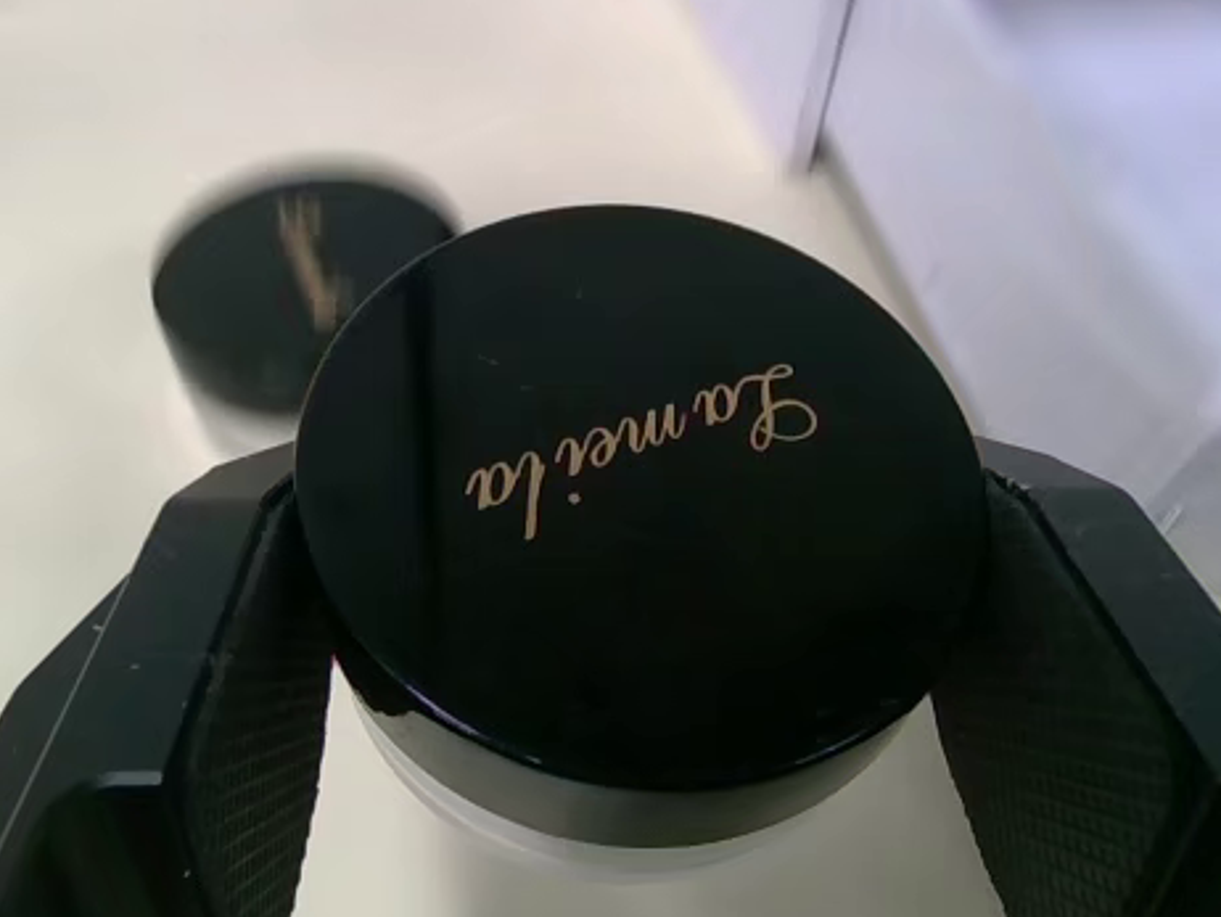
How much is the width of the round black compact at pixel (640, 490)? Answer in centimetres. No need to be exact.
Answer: The round black compact at pixel (640, 490): about 5 centimetres.
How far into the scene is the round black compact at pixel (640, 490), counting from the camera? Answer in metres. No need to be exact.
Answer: The camera is 0.08 metres from the round black compact at pixel (640, 490).
